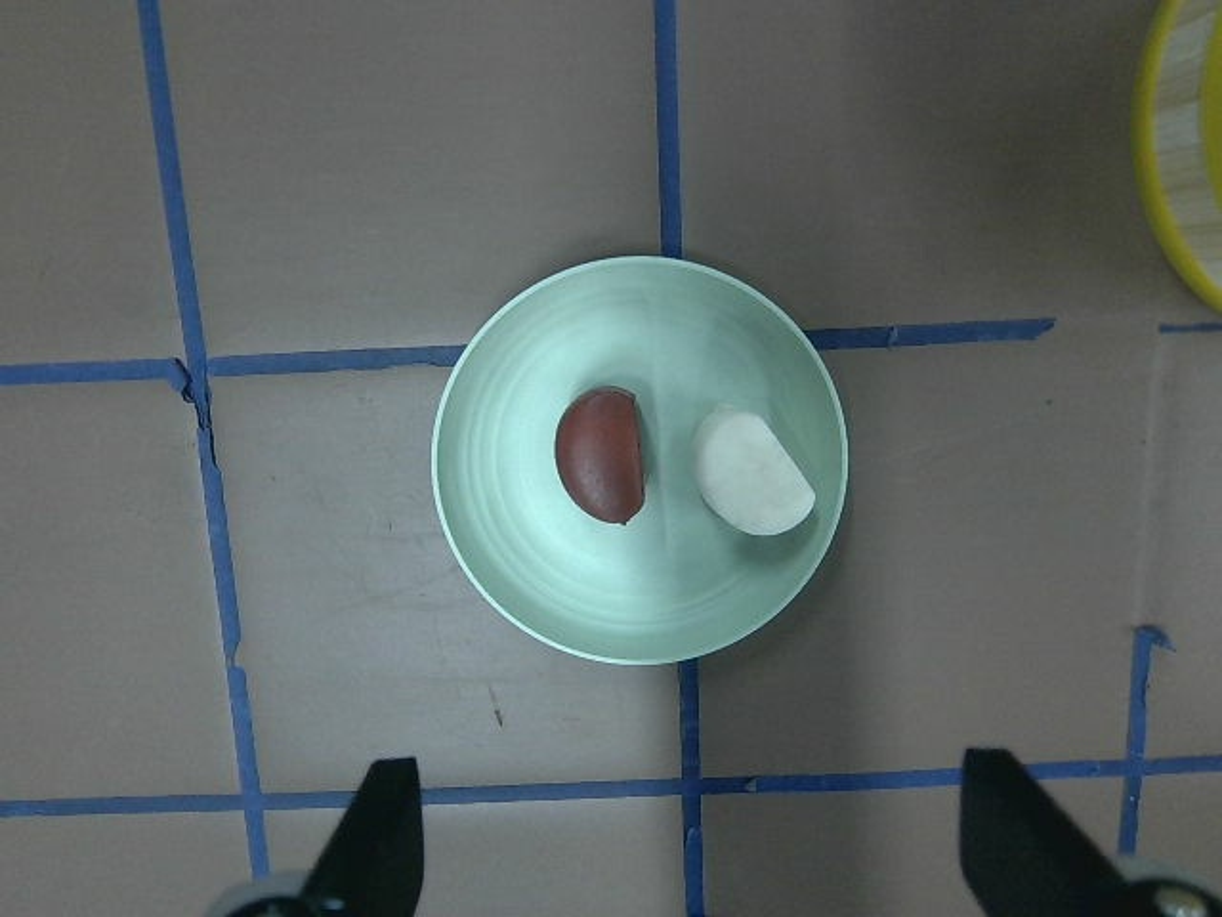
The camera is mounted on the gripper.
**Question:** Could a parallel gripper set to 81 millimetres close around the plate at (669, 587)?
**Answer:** no

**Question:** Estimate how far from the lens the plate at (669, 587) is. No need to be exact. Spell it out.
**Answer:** four hundred fifty-five millimetres

